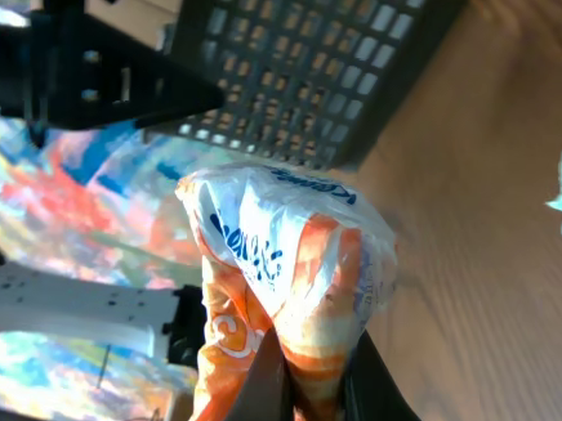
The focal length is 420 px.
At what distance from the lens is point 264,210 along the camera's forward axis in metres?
0.079

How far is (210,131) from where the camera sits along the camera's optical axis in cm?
52.8

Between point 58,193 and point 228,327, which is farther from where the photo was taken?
point 58,193

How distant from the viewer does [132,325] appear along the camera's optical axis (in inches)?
18.15

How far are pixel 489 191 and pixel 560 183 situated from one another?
62 mm

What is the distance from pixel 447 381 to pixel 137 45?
0.289 m

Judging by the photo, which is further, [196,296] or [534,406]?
[196,296]

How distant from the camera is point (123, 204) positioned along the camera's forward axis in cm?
112.5

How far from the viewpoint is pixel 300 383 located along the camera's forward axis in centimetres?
7.2

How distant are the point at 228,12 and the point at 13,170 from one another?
881 millimetres

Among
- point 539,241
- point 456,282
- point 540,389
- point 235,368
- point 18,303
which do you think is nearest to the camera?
point 235,368

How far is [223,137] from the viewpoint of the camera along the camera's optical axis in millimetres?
537

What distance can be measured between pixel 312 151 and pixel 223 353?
46.0 centimetres

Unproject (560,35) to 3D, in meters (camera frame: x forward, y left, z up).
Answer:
(0.280, -0.197, 0.124)

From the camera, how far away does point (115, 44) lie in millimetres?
238

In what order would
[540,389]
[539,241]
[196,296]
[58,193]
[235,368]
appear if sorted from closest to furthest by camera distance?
[235,368] → [540,389] → [539,241] → [196,296] → [58,193]

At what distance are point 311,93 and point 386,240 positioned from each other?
44.1 centimetres

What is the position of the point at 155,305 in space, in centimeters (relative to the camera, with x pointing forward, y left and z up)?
(48.8, 14.3, -10.9)

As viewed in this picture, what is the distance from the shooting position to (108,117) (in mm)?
247

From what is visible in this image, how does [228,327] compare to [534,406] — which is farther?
[534,406]

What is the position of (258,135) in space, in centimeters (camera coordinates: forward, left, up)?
(53.5, 2.8, 9.5)

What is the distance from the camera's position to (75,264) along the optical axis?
1254mm

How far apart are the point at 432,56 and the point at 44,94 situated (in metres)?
0.397
